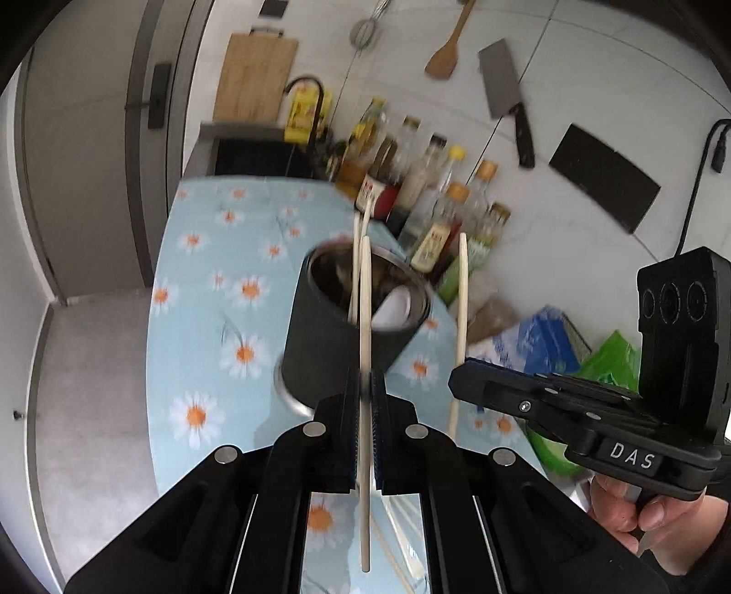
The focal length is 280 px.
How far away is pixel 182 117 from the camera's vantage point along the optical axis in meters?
0.72

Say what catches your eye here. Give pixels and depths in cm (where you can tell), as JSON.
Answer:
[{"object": "spatula", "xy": [445, 50]}, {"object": "cleaver", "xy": [507, 95], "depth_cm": 35.5}, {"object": "pale chopstick", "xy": [365, 320], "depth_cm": 13.3}, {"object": "dark utensil cup", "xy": [328, 342], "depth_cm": 20.2}, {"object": "daisy tablecloth", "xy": [206, 320], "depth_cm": 32.3}]

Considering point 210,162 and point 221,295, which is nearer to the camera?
point 221,295

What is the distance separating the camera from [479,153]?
0.46 metres

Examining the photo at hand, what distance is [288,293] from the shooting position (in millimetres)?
404

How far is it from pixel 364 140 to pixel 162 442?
702mm

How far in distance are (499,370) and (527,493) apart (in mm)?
78

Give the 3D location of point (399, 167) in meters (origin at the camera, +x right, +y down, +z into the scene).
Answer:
(0.069, -0.302, 0.566)

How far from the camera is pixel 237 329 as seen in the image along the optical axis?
1.089 feet

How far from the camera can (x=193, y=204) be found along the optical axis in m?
0.48

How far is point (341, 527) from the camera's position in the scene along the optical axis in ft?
0.70

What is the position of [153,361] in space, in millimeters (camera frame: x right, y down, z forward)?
(-250, 65, 256)

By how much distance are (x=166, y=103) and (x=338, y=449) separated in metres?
1.22

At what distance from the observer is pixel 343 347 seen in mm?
200

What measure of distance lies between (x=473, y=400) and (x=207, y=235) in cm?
48.2

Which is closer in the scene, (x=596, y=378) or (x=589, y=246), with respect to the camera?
(x=596, y=378)

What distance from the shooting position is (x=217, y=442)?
23.1cm

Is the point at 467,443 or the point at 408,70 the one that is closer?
the point at 467,443
